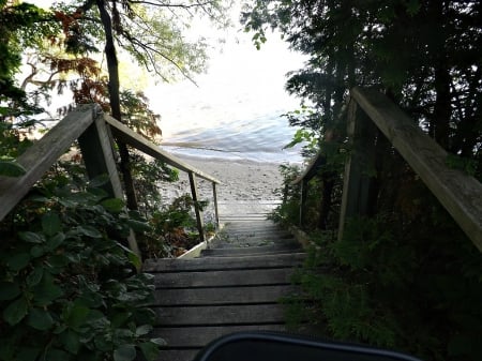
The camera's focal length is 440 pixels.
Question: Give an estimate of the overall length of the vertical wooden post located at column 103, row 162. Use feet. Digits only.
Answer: 3.2

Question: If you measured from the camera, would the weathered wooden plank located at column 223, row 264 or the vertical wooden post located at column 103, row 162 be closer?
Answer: vertical wooden post

